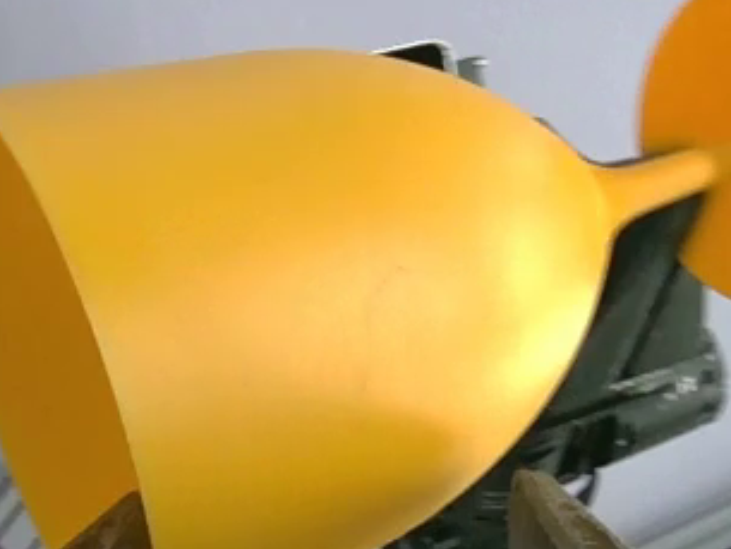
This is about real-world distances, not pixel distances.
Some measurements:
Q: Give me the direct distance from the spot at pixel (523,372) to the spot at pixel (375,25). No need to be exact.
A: About 63 centimeters.
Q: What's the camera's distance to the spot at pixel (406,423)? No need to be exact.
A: 14 centimeters, roughly.
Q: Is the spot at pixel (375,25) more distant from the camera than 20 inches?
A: yep
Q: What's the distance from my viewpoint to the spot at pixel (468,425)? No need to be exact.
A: Depth: 15 centimeters.
